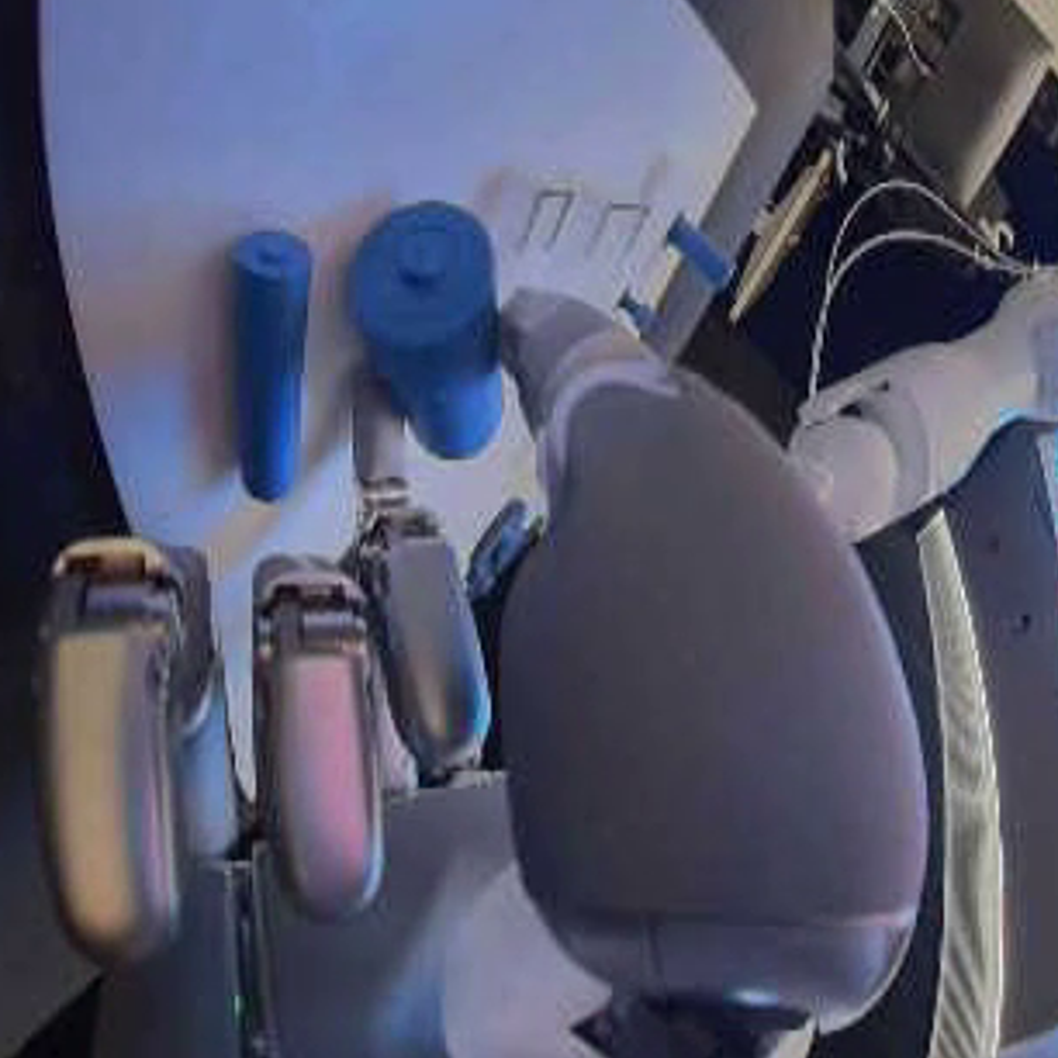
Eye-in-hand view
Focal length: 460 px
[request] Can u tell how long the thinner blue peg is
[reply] Around 5.0 cm.
